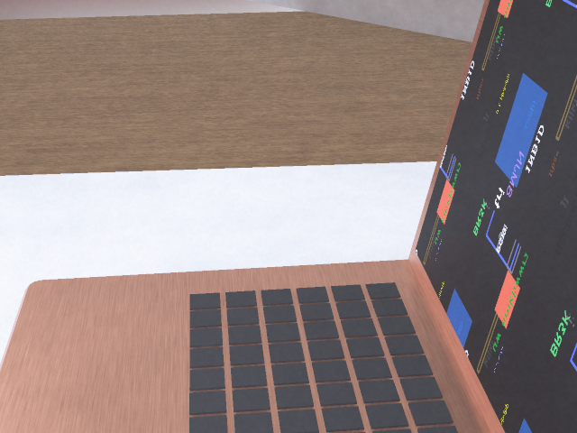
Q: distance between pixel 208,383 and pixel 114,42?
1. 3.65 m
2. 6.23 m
1

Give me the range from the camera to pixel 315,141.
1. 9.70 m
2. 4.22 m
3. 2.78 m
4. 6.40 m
3

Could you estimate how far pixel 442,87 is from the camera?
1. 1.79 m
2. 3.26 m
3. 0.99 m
2

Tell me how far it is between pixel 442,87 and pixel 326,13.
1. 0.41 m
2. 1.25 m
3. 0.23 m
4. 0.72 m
2

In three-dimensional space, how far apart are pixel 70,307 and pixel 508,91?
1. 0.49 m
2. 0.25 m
2

